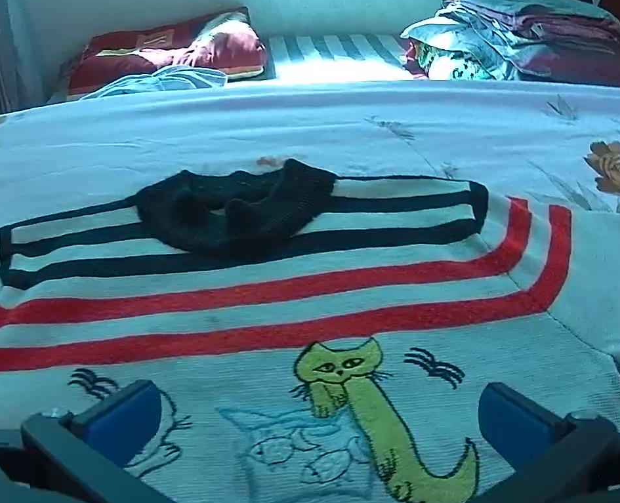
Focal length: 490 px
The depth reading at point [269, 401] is 24.8 cm.
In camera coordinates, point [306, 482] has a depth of 20.9 cm.
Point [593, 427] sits 8.2 cm from the camera.
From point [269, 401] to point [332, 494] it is 6.3 cm.
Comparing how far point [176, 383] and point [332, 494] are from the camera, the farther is point [176, 383].
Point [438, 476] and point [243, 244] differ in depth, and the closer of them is point [438, 476].
